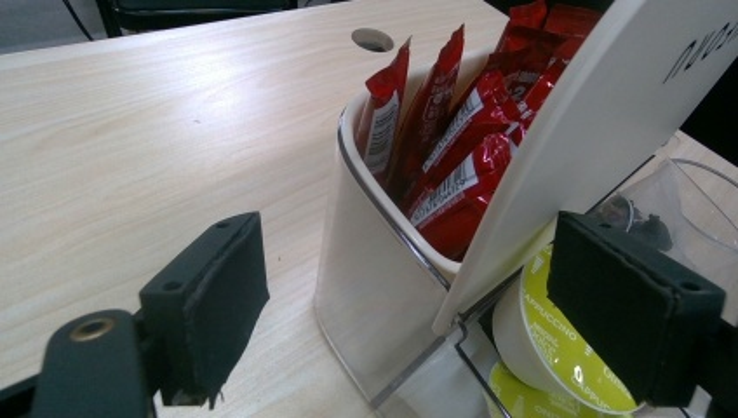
Input: Roughly how far is the surface at column 65, row 281 from the surface at column 2, row 119 in the actual scene?
Output: The distance is about 5.7 inches.
Input: Tell me how far into the scene the surface at column 162, row 178 sits, measured from the camera.
Output: About 10.2 inches from the camera.
Input: Which would the camera see as farther away: the surface at column 65, row 281 or the surface at column 122, row 324?
Output: The surface at column 65, row 281 is the farther one.
Input: Is it more than 5 inches from the camera to the surface at column 207, row 286?
Output: No
Input: From the camera, how far is the surface at column 531, row 216?
Output: 3.0 inches from the camera.
Input: Please verify whether the lens is less than 4 inches from the surface at column 260, row 375.
Output: No
Input: Give the depth of the surface at column 2, row 119 relative to the camera.
Output: Estimated at 10.2 inches.
Input: How long would a straight line from the surface at column 531, row 216 to the surface at column 207, row 286 be?
Output: I'd say 2.5 inches.
